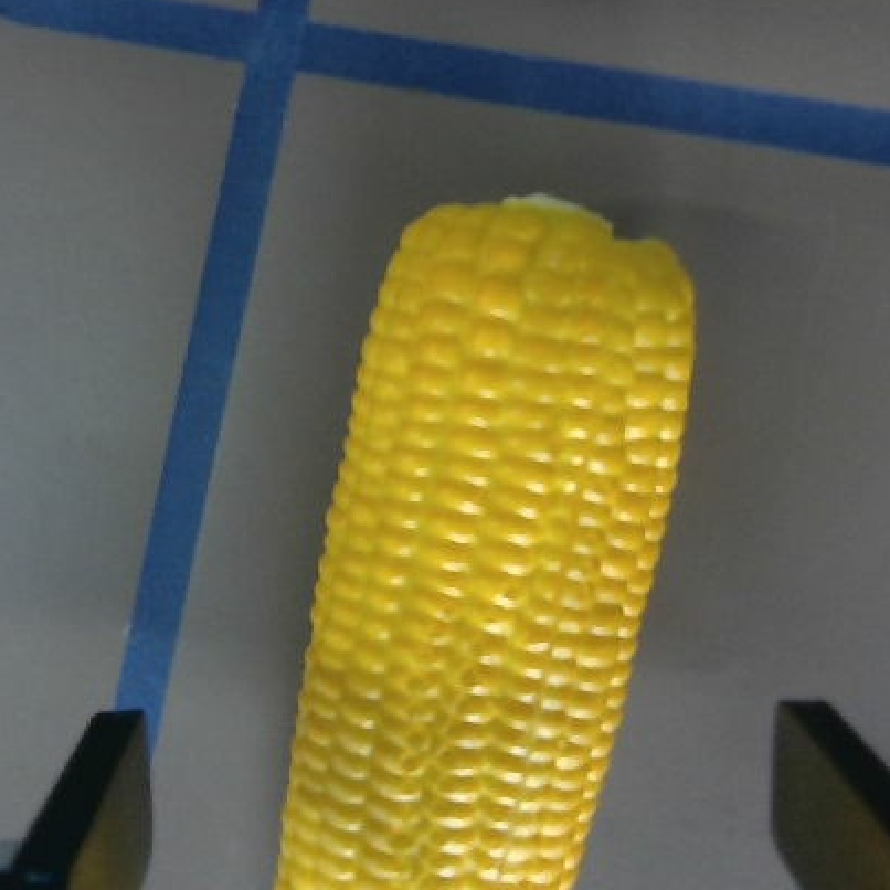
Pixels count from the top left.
Query: Check the distance from my fingertips to the corn @ (511, 537). Give it in cm.
Result: 3.8 centimetres
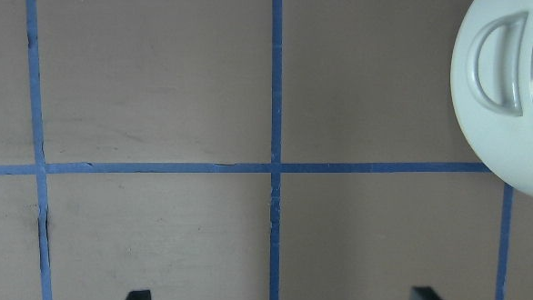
Query: Check the distance from my fingertips to the pot side handle @ (497, 78). Give it in cm.
Result: 25.7 centimetres
